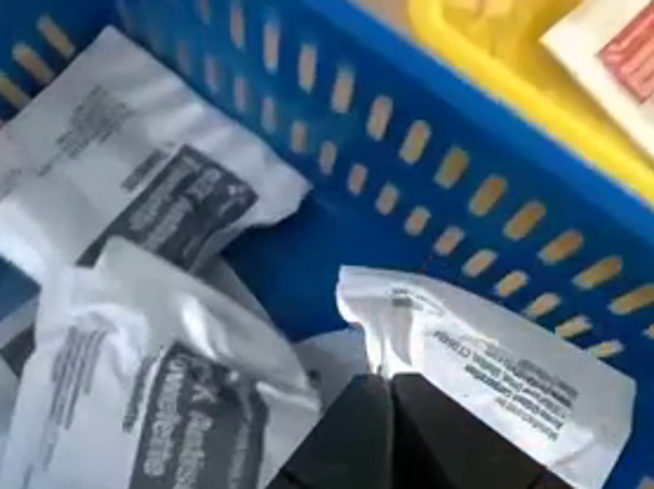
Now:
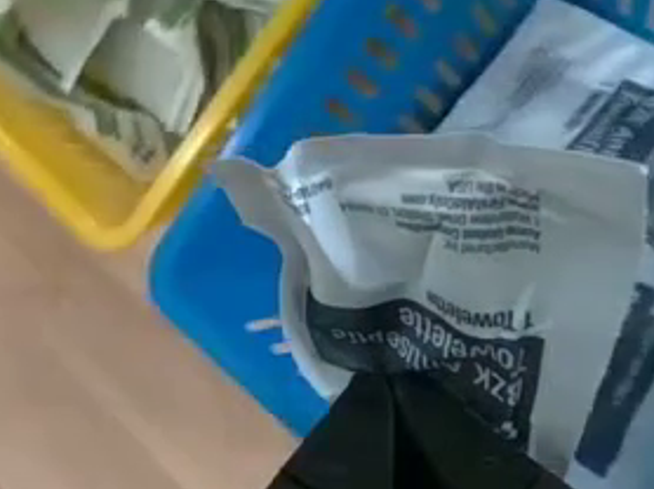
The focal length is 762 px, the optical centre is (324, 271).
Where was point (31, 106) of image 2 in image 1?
out of view
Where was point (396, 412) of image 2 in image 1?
on the gripper
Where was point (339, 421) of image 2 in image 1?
on the gripper
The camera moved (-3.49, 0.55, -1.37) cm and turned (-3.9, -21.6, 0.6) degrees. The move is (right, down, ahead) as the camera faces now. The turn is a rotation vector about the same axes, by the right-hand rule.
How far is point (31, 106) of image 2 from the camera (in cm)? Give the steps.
Same point in image 1: out of view, so can't triangulate
Depth ≈ 17.7 cm
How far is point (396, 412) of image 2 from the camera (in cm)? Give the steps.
Same point in image 1: it moves with the camera, so can't triangulate
Depth ≈ 9.1 cm
